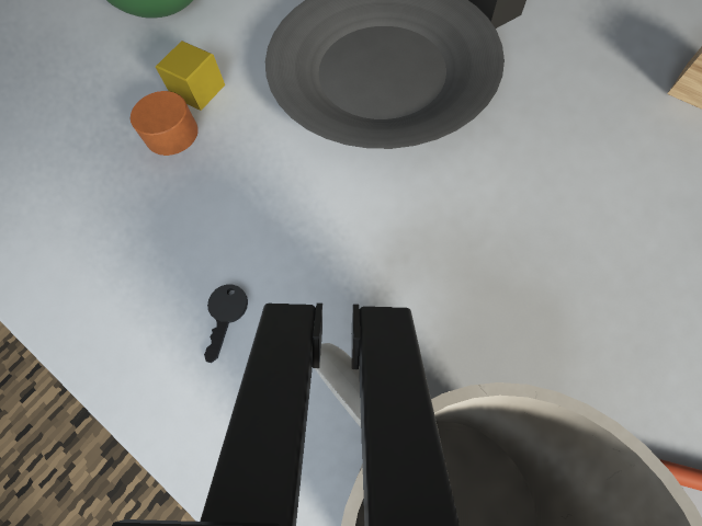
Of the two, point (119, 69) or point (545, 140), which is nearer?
point (545, 140)

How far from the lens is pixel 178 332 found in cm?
21.8

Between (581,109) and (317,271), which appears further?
(581,109)

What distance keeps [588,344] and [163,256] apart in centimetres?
22.5

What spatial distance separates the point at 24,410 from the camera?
2.845 feet

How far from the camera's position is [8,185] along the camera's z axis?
25.9cm

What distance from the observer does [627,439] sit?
9.8 centimetres

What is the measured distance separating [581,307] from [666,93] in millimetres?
160

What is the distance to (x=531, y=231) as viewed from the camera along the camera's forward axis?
23.4 centimetres

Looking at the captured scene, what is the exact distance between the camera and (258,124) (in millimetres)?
271

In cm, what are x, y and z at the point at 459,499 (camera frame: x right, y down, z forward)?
(4.5, 10.0, 18.0)

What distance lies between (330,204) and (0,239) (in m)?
0.19

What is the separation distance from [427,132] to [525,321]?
0.12 m

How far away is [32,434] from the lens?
84.8 cm

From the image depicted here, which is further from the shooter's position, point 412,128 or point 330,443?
point 412,128

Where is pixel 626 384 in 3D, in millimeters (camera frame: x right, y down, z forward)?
(128, 56, 200)

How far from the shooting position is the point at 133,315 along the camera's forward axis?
22.2 cm
